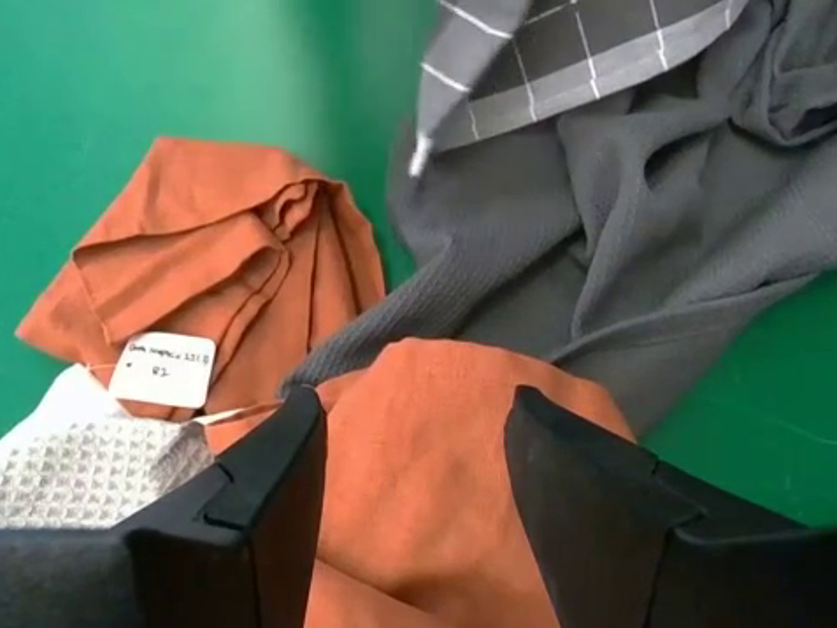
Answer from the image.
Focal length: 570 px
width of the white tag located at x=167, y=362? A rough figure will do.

About 50 millimetres across.

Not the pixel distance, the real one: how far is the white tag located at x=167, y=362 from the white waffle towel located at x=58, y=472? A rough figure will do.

My estimate is 70 millimetres.

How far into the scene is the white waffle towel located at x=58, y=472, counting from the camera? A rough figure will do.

It's roughly 262 millimetres from the lens.

